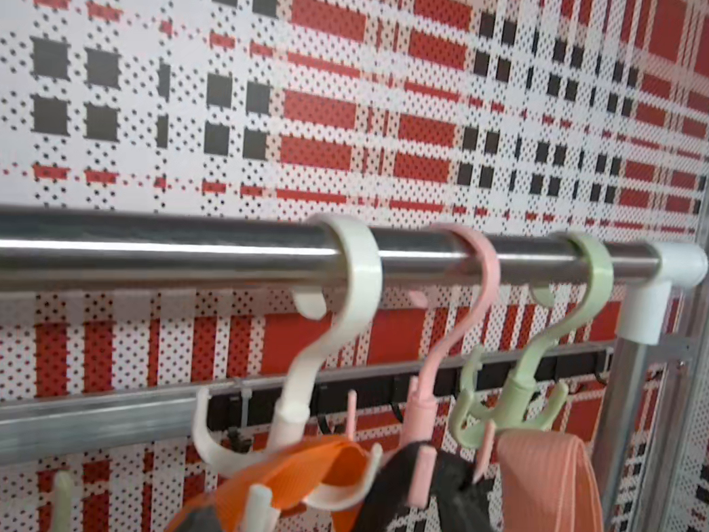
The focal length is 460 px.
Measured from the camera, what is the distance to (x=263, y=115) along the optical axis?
0.364 meters

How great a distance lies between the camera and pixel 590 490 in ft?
0.829

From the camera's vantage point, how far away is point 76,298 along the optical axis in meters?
0.319

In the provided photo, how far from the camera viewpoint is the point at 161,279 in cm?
13.3

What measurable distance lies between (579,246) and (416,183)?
0.234 metres

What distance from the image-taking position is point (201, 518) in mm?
89

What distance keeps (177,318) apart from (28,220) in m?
0.261

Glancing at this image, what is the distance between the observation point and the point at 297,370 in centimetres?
18.1

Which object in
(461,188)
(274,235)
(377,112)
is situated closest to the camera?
(274,235)

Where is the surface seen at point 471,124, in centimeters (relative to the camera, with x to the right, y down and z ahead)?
(11.6, -13.4, 47.4)

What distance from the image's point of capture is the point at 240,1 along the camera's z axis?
339 mm

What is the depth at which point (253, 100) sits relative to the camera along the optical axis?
1.170 feet

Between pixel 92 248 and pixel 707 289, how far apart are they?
875mm

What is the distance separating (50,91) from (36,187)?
0.059 meters

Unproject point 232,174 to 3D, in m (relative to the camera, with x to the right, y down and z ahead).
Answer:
(-0.098, -0.069, 0.360)

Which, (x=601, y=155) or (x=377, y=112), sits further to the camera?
(x=601, y=155)

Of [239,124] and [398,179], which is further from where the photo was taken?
[398,179]

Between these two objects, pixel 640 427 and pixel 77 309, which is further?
pixel 640 427

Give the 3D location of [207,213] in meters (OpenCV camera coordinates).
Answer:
(-0.117, -0.039, 0.356)

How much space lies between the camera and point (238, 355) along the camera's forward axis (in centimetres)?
39.7

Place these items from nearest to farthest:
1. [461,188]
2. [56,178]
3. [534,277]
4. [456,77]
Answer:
[534,277]
[56,178]
[456,77]
[461,188]

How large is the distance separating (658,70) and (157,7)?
61.3 centimetres

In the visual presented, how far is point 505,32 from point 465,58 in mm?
59
